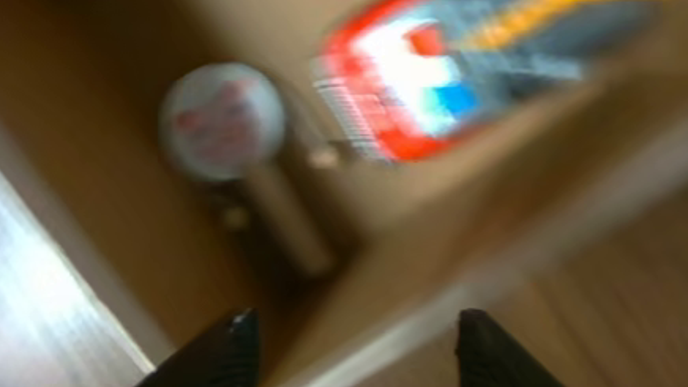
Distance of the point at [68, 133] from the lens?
The depth is 166mm.
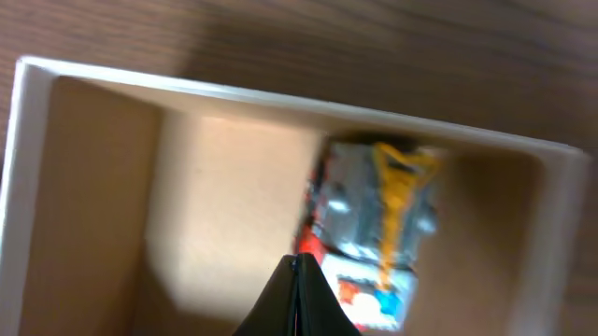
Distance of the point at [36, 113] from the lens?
The depth is 102mm.
